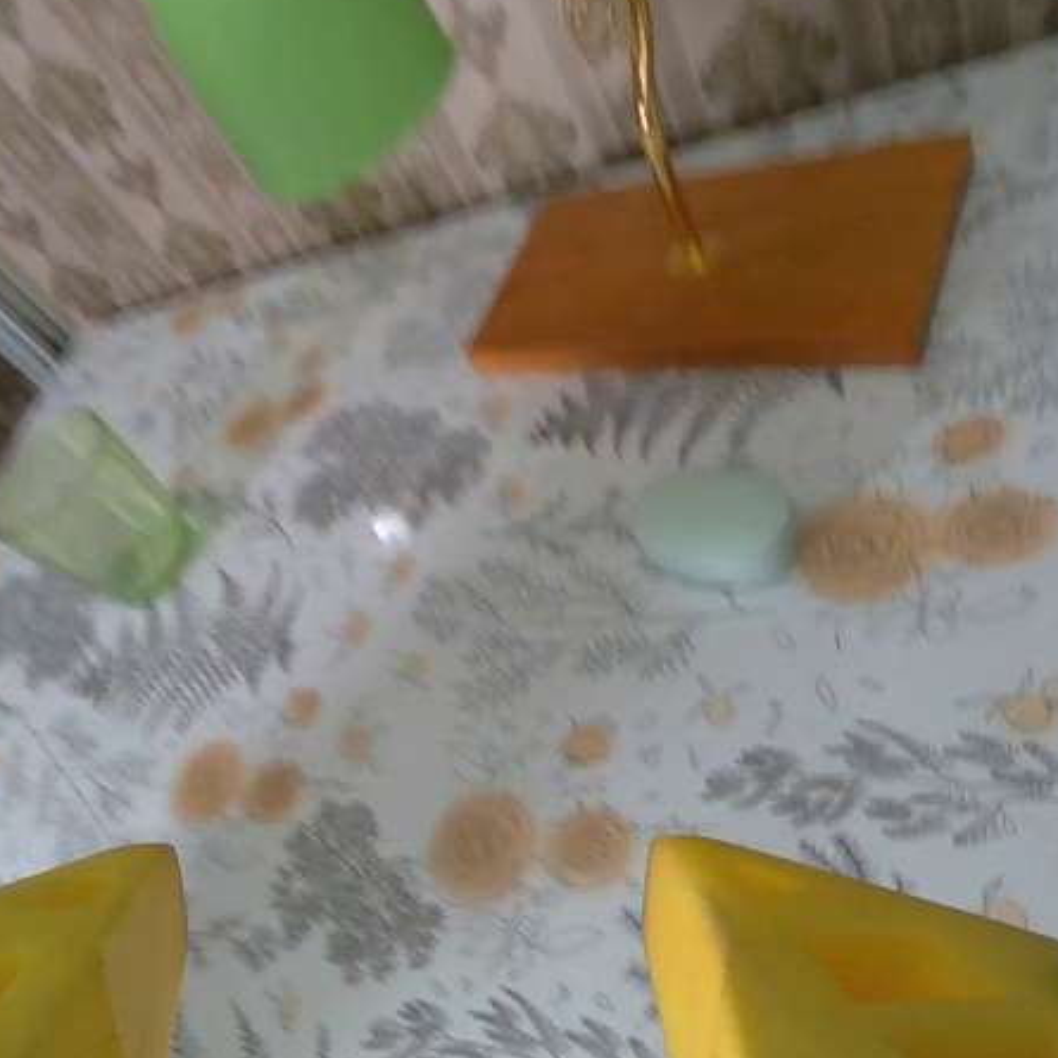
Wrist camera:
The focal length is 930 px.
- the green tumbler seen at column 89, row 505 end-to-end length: 11.2 cm
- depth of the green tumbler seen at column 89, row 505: 46.6 cm
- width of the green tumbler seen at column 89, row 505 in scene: 7.2 cm
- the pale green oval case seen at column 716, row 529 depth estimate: 33.4 cm
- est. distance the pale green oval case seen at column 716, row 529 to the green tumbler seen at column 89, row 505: 30.1 cm
